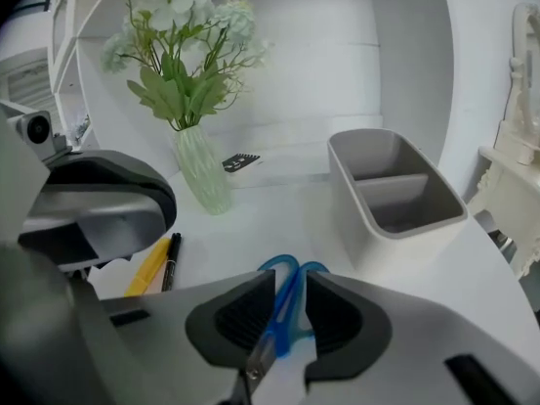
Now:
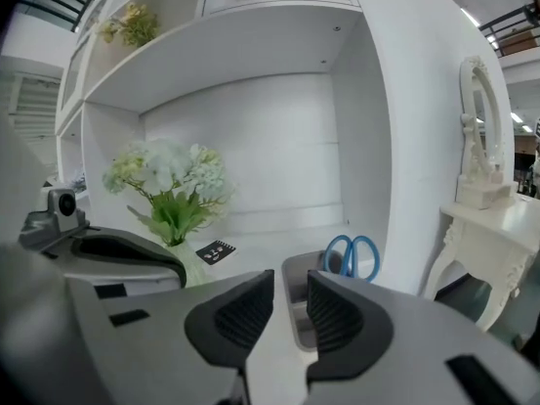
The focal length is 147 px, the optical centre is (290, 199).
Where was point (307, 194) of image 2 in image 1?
[341, 101]
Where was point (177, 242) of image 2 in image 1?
[187, 124]
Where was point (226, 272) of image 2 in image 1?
[248, 181]
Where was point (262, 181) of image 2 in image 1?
[288, 85]
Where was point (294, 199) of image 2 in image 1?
[326, 106]
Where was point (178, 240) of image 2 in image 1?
[188, 121]
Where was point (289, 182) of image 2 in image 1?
[320, 86]
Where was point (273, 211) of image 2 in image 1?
[302, 121]
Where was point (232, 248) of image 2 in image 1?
[256, 157]
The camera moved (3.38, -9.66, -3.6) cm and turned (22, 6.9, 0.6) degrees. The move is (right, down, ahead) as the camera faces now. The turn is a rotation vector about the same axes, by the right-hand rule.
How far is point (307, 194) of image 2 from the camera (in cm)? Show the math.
Same point in image 1: (341, 101)
Lens distortion: too large to triangulate
Estimated depth ≈ 46.7 cm
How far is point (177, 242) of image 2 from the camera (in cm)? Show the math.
Same point in image 1: (187, 124)
Lens distortion: too large to triangulate
Estimated depth ≈ 19.1 cm
